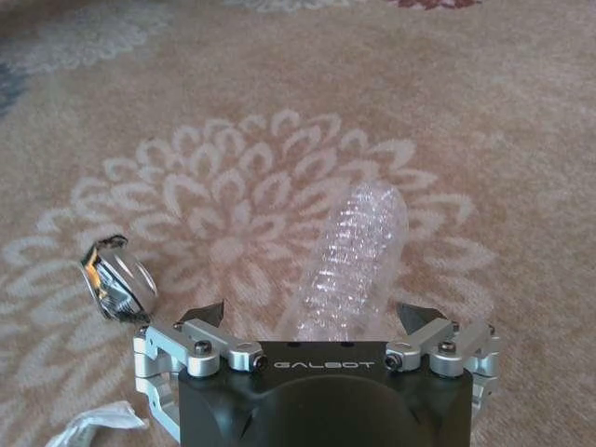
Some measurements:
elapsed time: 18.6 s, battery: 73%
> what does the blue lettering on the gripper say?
the lettering isn't blue, it's a light grey and says galbot.
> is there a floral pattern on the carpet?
yes, there is
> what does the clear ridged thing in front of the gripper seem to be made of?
clear plastic
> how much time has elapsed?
18.6 s have elapsed.
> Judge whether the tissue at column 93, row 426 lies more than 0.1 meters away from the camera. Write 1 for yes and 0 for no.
1
